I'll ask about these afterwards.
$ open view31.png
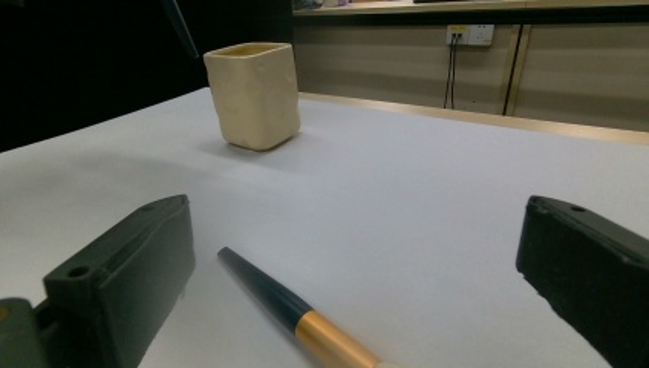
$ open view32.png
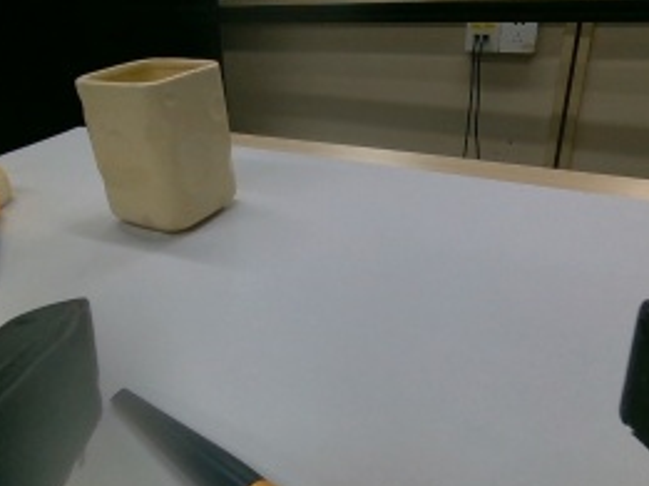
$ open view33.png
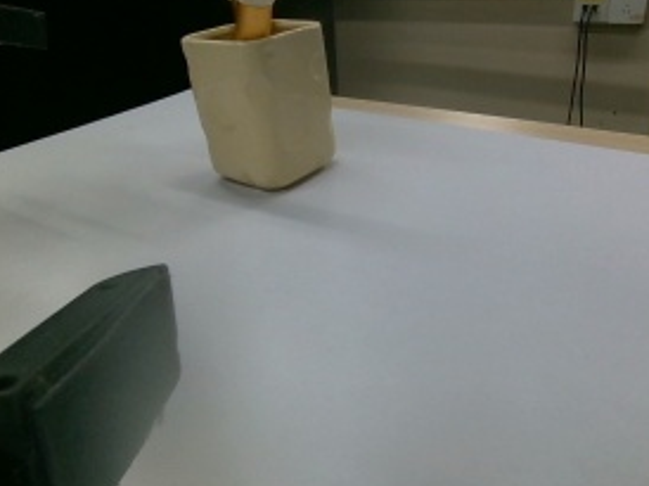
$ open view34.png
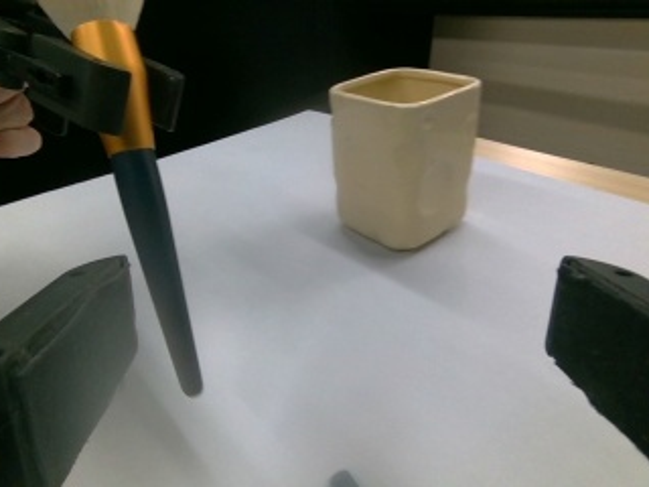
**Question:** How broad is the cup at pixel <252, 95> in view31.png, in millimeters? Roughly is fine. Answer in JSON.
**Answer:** {"estimate_mm": 97}

